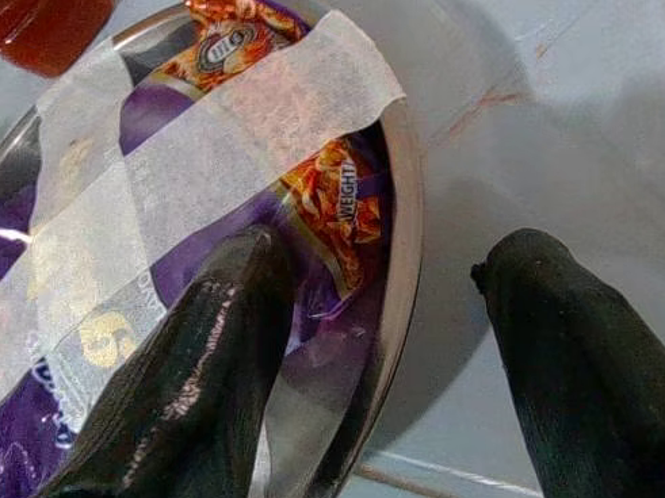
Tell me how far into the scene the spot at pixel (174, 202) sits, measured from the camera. 114 millimeters
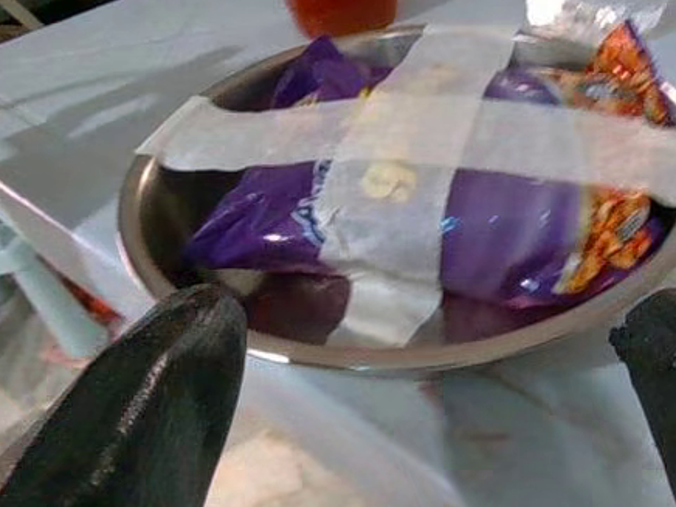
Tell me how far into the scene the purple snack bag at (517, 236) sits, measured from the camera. 146 millimeters
